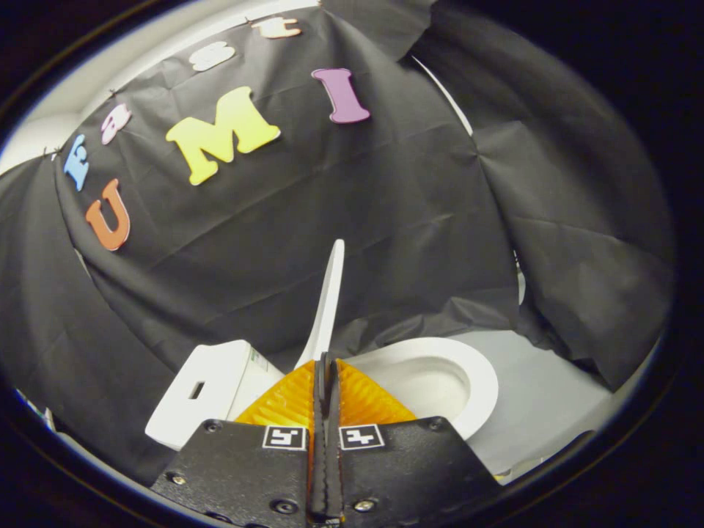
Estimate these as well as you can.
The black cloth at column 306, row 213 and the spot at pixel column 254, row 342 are 0.78m apart.
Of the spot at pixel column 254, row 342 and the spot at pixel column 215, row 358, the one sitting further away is the spot at pixel column 254, row 342.
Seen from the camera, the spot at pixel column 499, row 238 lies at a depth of 0.86m.
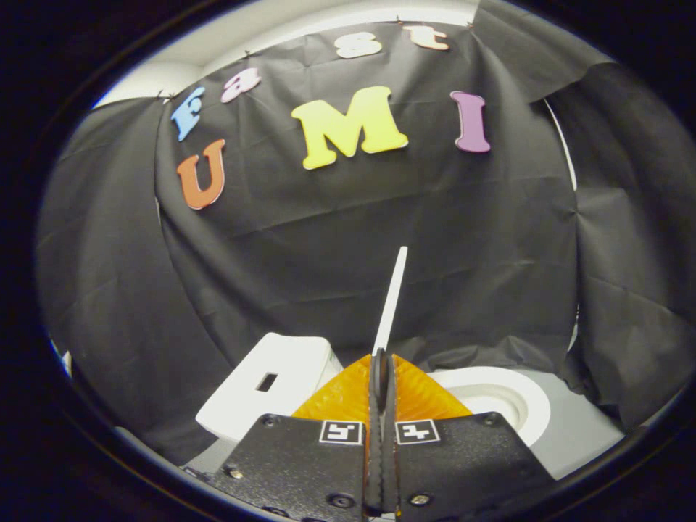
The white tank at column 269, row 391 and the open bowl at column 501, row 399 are 0.49m apart.
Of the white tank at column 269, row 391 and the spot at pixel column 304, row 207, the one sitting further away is the spot at pixel column 304, row 207.
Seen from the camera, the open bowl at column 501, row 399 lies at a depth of 0.34m.
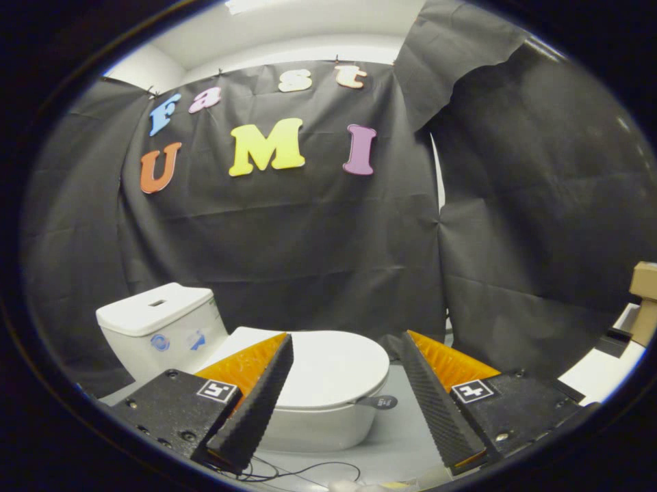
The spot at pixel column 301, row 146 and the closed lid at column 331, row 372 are 1.09m apart.
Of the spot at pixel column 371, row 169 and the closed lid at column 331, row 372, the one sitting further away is the spot at pixel column 371, row 169.
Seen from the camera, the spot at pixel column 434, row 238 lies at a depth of 0.93m.
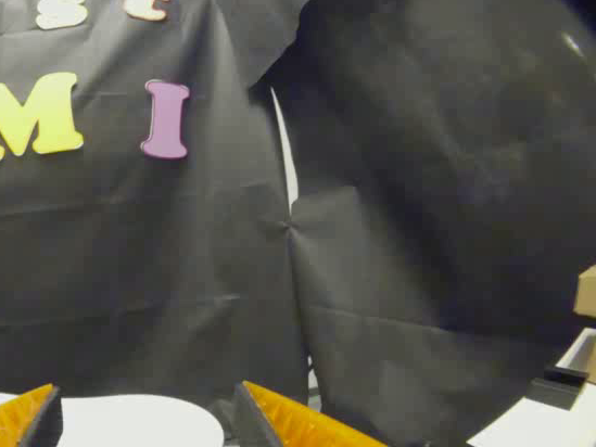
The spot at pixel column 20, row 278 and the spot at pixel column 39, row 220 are 0.23m apart.
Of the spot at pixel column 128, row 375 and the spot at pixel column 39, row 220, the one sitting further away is the spot at pixel column 128, row 375.
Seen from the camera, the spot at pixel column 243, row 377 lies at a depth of 1.12m.
